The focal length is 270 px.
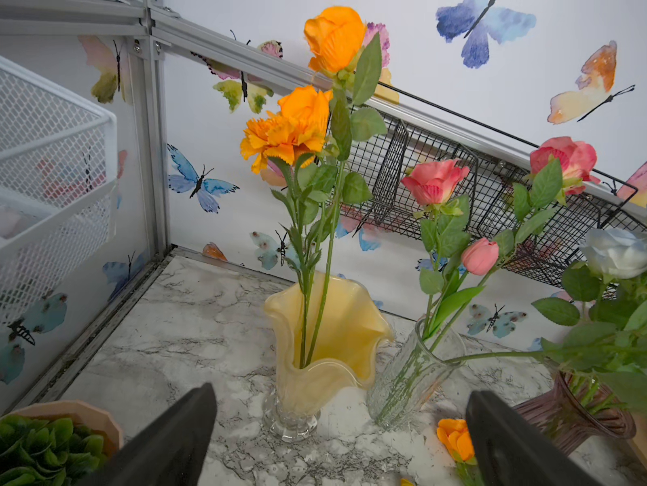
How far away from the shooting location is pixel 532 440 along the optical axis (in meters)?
0.063

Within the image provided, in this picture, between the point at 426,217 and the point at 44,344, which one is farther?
the point at 44,344

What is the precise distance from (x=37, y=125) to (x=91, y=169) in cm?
3.2

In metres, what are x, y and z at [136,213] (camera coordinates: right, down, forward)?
(-0.347, -0.051, 0.531)

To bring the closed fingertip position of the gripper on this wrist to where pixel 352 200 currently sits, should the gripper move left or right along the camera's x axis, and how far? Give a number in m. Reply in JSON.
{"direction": "right", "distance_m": 0.026}

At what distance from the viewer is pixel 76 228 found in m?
0.186

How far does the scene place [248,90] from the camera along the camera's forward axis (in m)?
0.452

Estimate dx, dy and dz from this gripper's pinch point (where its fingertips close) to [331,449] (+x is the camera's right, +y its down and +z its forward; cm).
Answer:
(0.7, 24.1, 31.3)

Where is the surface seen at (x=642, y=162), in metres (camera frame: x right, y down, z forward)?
(0.578, -0.137, 0.457)

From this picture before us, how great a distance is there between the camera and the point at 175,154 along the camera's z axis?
20.65 inches

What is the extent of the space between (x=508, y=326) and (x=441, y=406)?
297mm

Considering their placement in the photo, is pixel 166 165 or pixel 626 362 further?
pixel 166 165

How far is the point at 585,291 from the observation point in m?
0.341

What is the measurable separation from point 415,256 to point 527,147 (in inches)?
10.95

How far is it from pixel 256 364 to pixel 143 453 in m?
0.437

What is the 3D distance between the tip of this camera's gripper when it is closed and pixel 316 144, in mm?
217

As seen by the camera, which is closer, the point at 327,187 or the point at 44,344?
the point at 327,187

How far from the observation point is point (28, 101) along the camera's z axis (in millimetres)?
170

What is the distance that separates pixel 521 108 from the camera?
1.428ft

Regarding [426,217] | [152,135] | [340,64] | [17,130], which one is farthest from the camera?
[152,135]

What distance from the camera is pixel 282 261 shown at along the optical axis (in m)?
0.636

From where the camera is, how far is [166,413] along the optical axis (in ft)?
0.271

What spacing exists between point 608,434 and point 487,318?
0.345 m

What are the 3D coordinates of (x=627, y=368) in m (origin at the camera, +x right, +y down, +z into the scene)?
(0.259, 0.100, 0.212)

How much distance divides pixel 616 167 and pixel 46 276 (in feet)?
2.554

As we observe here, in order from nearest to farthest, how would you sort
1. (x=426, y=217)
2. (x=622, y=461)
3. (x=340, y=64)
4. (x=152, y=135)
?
(x=340, y=64), (x=426, y=217), (x=152, y=135), (x=622, y=461)

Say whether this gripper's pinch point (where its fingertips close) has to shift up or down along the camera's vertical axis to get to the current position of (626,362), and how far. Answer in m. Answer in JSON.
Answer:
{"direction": "down", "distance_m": 0.043}
